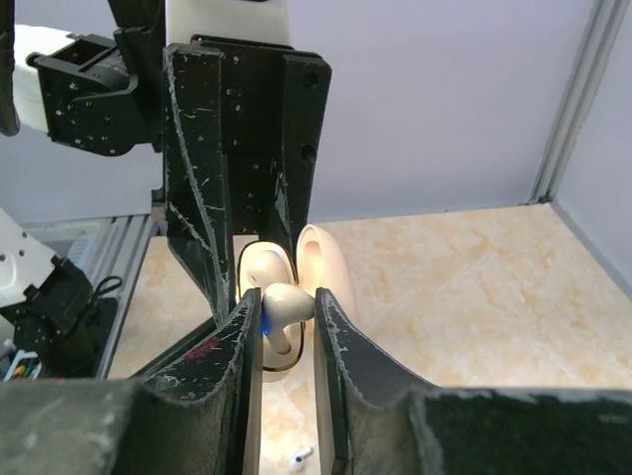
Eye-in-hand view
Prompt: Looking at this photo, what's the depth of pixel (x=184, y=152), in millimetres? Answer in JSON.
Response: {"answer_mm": 181}

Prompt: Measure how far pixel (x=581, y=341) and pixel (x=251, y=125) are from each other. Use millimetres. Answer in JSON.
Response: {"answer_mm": 538}

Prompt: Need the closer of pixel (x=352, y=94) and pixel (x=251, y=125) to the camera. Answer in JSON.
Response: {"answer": "pixel (x=251, y=125)"}

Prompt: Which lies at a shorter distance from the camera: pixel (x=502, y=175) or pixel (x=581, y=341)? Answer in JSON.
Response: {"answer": "pixel (x=581, y=341)"}

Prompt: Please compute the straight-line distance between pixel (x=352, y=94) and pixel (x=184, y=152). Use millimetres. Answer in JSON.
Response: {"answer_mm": 550}

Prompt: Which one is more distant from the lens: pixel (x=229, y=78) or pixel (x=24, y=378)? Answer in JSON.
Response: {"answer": "pixel (x=24, y=378)"}

